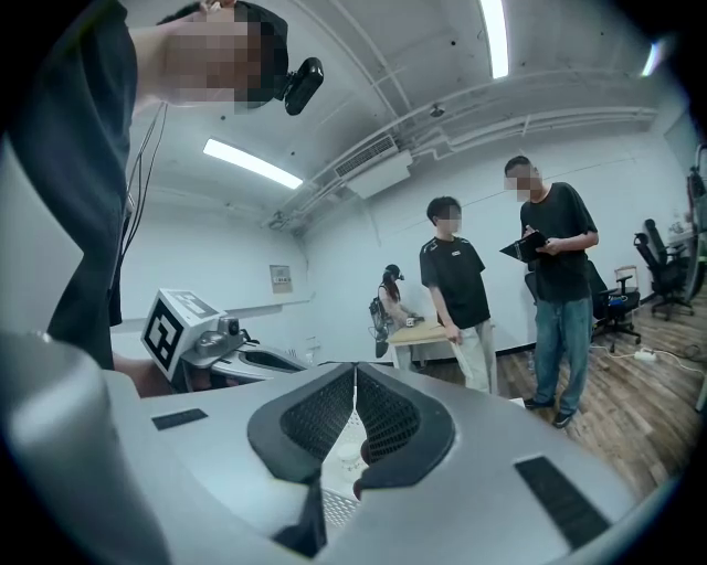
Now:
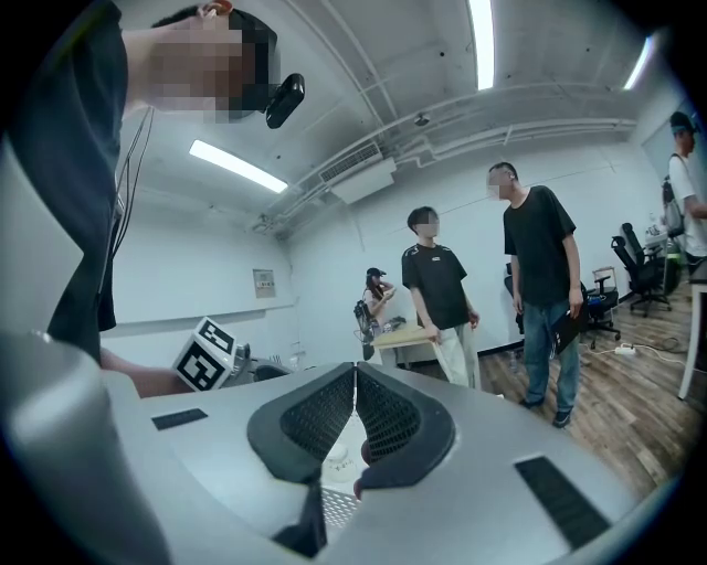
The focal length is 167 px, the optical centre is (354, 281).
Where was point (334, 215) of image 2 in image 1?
[349, 210]
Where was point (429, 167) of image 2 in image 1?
[446, 159]
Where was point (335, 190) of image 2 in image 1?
[350, 185]
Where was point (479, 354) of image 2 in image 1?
[497, 354]
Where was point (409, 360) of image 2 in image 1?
[424, 357]
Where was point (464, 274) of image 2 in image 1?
[482, 268]
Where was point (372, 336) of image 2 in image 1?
[387, 333]
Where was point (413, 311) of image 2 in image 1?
[432, 309]
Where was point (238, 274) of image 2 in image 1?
[255, 270]
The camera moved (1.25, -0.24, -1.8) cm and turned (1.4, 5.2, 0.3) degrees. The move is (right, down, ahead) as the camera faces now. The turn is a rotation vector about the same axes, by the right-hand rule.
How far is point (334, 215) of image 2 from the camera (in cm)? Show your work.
In image 1: (349, 210)
Lens distortion: small
Without the rotation = (349, 210) rotated by (-1.4, -5.2, -0.3) degrees = (334, 214)
Parallax in y = 214 − 215 = -1 px, too small to triangulate
Depth by eye ≈ 307.1 cm
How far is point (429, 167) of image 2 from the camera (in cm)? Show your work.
In image 1: (446, 159)
Lens distortion: too large to triangulate
Depth by eye ≈ 224.6 cm
